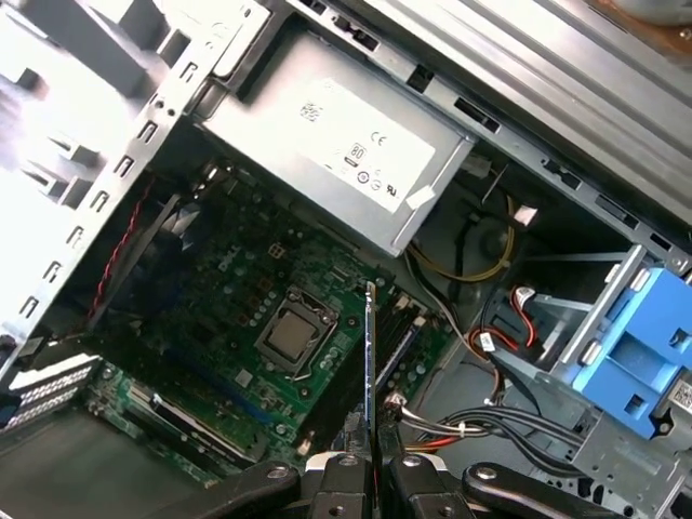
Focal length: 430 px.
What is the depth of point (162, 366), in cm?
34.4
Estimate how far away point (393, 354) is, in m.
0.36
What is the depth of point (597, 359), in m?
0.23
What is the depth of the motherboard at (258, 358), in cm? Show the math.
Physical span ≈ 24.7 cm
Endpoints: (165, 459), (355, 254)
Span in pixels = √((355 − 165)² + (459 − 254)²) = 280 px
Distance = focal length × physical span / span in pixels = 430 × 24.7 / 280 = 37.9 cm
